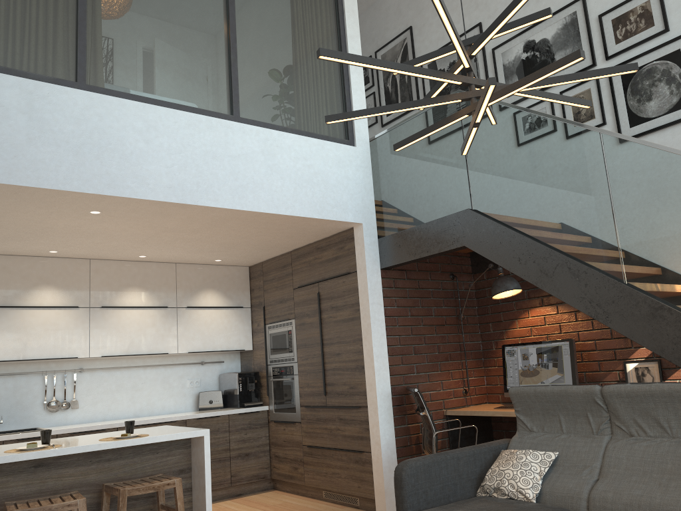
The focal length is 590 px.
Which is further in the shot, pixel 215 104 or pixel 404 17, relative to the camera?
pixel 404 17

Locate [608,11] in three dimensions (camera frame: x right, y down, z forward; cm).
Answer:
(219, -199, 482)

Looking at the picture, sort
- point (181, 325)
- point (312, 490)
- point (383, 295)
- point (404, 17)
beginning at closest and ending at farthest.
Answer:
point (383, 295) → point (312, 490) → point (181, 325) → point (404, 17)

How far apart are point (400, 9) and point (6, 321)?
5331 mm

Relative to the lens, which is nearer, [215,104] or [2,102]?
[2,102]

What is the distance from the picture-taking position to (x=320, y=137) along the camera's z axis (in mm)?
5042

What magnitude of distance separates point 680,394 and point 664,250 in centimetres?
79

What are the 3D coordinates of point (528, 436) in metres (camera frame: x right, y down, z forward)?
(1.17, 1.13, 3.67)

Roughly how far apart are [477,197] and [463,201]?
0.44 ft

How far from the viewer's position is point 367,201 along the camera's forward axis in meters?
5.19

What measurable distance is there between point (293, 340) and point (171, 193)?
2315 millimetres

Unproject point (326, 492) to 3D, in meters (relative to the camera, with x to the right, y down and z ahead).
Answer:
(-0.13, 2.16, 5.39)

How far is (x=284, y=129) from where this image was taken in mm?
4835

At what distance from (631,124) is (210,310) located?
4375mm

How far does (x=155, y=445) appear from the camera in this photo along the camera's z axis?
3934 mm

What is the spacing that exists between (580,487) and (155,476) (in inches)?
100

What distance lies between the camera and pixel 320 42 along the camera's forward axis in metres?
5.29

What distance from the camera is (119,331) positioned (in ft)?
18.8

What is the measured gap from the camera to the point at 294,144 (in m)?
4.84

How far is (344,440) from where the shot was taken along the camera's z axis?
5149mm

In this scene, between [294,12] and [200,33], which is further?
[294,12]

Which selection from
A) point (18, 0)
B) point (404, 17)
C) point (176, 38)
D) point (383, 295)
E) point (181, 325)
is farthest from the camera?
point (404, 17)

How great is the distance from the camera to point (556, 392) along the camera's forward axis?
3.53 m
